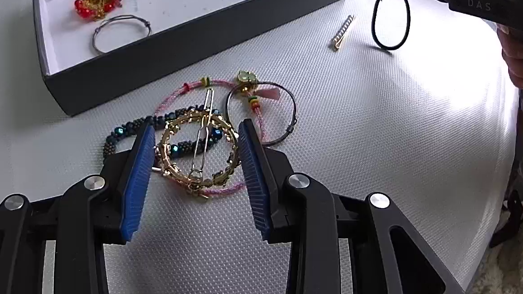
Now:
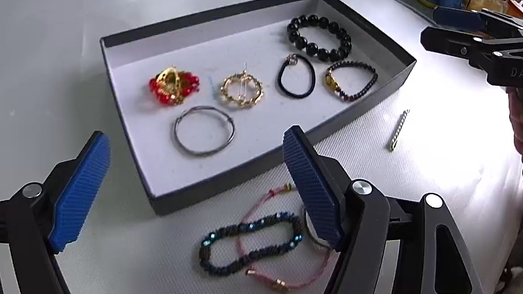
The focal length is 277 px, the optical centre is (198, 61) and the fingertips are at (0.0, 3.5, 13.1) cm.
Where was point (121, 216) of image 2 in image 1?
[36, 120]
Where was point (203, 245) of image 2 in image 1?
[109, 140]
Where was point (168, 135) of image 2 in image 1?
[87, 44]
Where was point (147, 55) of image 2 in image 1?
out of view
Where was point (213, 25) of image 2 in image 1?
out of view
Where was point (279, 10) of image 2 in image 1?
out of view
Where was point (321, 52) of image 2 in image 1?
out of view
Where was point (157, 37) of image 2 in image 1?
out of view
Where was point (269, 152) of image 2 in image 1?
[177, 27]
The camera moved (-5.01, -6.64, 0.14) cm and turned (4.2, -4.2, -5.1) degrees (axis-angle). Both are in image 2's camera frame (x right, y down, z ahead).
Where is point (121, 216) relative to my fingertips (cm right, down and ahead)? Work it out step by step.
In image 1: (36, 120)
Lens distortion: too large to triangulate
Depth by eye ≈ 17.0 cm
Right of the camera ≈ -5.4 cm
Down from the camera ≈ 11.0 cm
From the fingertips = (right, down, depth) − fingertips = (-5.4, 11.0, 17.0) − (0.0, 3.5, 13.1) = (-5.4, 7.5, 3.9) cm
Between the fingers? no
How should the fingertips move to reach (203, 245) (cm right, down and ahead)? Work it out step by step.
In image 1: (109, 140)
Lens distortion: too large to triangulate
Depth by eye ≈ 15.2 cm
Right of the camera ≈ 0.4 cm
Down from the camera ≈ 12.0 cm
From the fingertips = (right, down, depth) − fingertips = (0.4, 12.0, 15.2) − (0.0, 3.5, 13.1) = (0.4, 8.5, 2.1) cm
Between the fingers? no
